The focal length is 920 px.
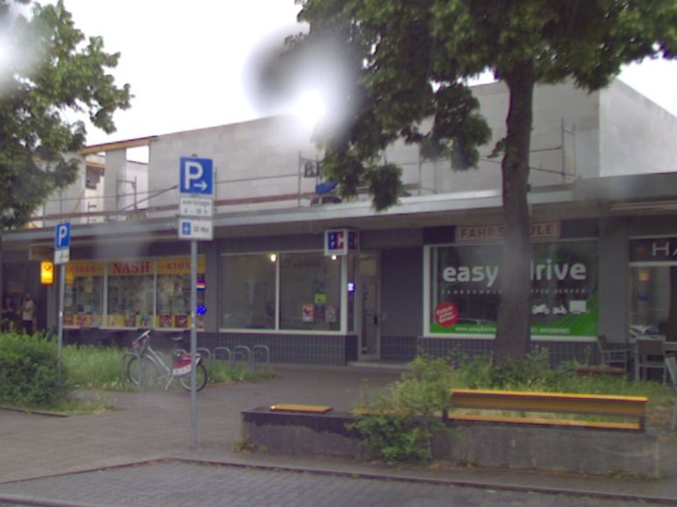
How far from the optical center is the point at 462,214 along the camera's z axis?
20893mm

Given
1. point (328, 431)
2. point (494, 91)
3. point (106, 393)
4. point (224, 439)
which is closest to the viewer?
point (328, 431)

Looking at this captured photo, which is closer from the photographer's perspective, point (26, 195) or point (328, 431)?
point (328, 431)

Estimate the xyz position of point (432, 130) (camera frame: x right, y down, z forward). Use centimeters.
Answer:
(165, -216, 1762)

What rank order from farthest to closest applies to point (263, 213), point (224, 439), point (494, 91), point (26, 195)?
point (263, 213) → point (494, 91) → point (26, 195) → point (224, 439)

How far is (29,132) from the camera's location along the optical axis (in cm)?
1894

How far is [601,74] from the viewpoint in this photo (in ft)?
54.1

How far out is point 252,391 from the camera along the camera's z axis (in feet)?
55.6

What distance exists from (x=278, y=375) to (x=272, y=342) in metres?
3.43

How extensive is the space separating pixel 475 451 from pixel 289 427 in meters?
1.87

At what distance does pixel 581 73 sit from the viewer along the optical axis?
1676 cm

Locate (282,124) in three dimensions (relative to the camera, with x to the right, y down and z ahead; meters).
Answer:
(-1.47, -3.23, 24.01)

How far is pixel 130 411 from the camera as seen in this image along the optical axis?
43.7 ft

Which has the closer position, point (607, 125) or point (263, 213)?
point (607, 125)

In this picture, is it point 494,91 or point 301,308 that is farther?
point 301,308

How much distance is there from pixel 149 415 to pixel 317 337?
1083 cm

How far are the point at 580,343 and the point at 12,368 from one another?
469 inches

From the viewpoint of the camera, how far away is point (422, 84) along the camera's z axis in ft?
48.2

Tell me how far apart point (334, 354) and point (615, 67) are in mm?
9694

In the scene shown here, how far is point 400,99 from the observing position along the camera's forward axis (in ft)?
44.9

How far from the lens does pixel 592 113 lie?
20296 millimetres

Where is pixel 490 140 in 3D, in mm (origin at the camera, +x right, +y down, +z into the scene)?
(2675, -1993, 17794)

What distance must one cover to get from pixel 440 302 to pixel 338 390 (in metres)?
6.30
